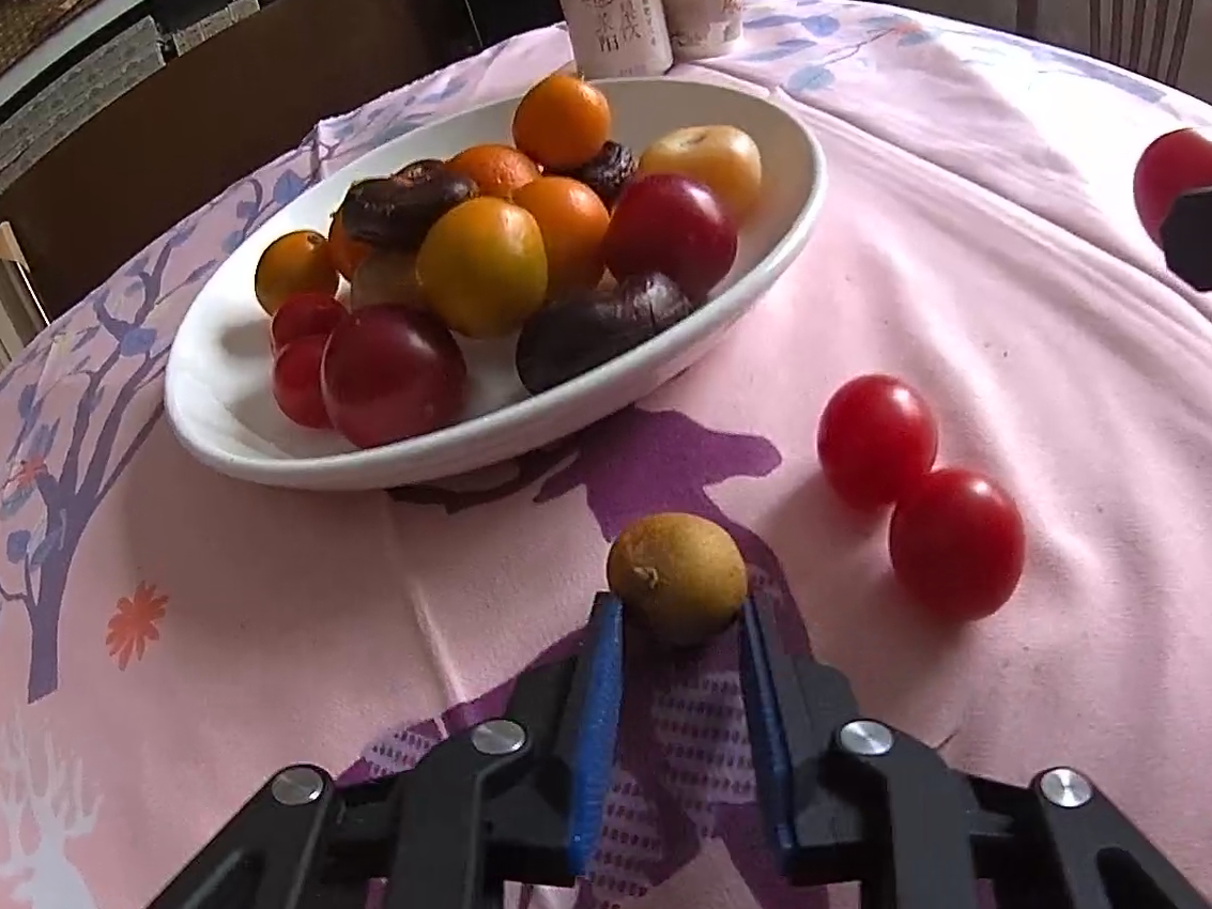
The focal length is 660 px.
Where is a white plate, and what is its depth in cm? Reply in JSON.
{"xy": [239, 391], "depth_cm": 19.9}
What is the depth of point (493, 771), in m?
0.07
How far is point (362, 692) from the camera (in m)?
0.14
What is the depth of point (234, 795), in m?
0.12
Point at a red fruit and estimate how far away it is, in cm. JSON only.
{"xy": [673, 228], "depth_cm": 17.3}
